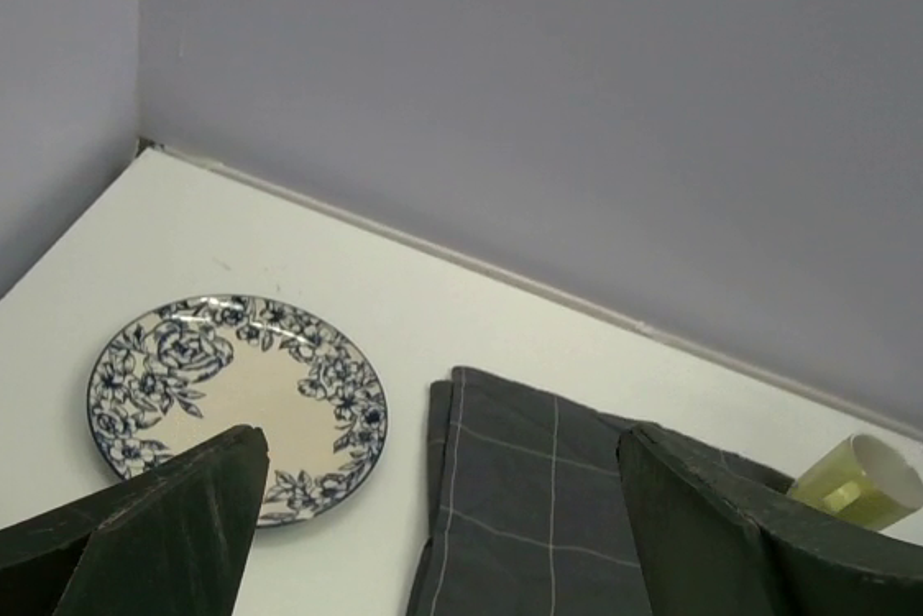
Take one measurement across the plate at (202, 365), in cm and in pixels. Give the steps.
Real span ≈ 21.5 cm
Edge pixels: (101, 354), (380, 452)
Apparent span = √((380 − 101)² + (452 − 354)²) = 296 px
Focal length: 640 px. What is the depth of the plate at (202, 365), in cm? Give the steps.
Distance = focal length × real span / apparent span = 640 × 21.5 / 296 = 46.5 cm
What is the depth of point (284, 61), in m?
0.622
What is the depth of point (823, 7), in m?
0.544
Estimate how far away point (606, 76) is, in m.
0.602
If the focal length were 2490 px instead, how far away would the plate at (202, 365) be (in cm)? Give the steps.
Distance = focal length × real span / apparent span = 2490 × 21.5 / 296 = 180.9 cm
